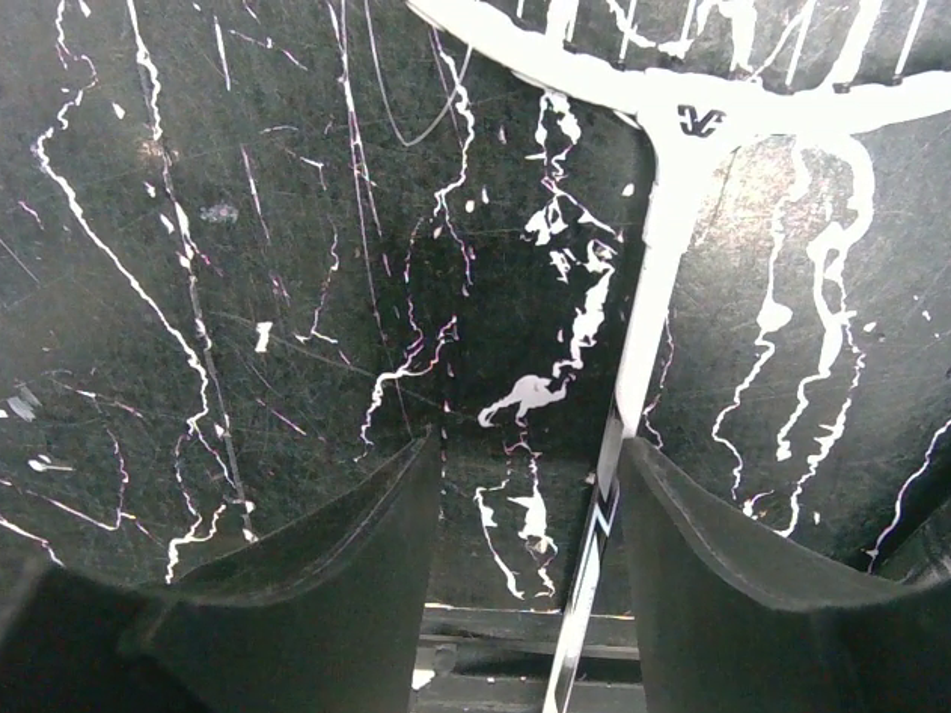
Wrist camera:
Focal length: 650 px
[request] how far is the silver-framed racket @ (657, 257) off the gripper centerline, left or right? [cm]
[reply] right: 2.7 centimeters
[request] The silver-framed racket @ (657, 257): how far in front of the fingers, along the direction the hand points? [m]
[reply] ~0.023 meters
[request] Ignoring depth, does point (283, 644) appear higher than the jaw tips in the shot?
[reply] no
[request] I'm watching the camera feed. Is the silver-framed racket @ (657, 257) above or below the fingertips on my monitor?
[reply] above
